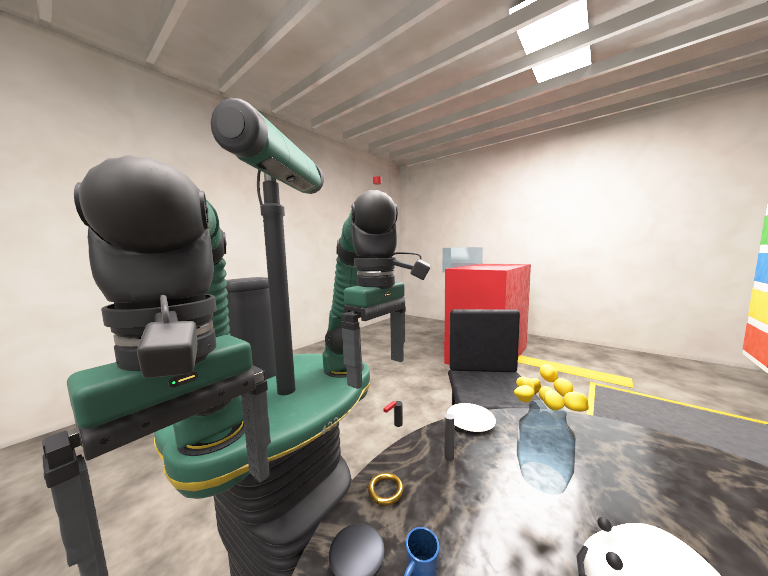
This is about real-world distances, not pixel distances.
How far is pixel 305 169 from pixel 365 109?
3333mm

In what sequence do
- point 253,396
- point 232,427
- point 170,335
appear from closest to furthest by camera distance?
point 170,335 < point 253,396 < point 232,427

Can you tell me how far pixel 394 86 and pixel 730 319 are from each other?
4.59 m

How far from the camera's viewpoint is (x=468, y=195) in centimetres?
485.8

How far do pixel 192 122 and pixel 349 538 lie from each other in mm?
3762

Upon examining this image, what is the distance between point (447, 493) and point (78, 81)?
3.84 metres

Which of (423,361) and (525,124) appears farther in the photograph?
(525,124)

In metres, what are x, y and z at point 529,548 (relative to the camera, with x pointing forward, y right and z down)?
(0.630, 0.339, 0.607)

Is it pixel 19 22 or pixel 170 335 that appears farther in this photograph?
pixel 19 22

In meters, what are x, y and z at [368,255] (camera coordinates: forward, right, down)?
(0.421, -0.024, -0.051)

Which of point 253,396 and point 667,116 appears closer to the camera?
point 253,396

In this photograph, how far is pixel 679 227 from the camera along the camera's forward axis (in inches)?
129.85

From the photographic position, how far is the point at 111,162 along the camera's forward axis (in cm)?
17.8

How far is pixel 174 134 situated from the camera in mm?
2746

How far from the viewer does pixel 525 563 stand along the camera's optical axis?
60.1 cm

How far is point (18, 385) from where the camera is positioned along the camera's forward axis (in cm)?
210.7

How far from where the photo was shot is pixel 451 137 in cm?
404.3

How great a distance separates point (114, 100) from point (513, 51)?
360.5cm

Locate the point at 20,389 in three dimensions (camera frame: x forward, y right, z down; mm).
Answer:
(2116, -2844, 794)

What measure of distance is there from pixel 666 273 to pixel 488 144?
294.6 centimetres

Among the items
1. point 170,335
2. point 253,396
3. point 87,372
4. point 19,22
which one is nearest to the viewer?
point 170,335

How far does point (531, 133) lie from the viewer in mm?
3866

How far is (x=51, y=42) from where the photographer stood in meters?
2.12
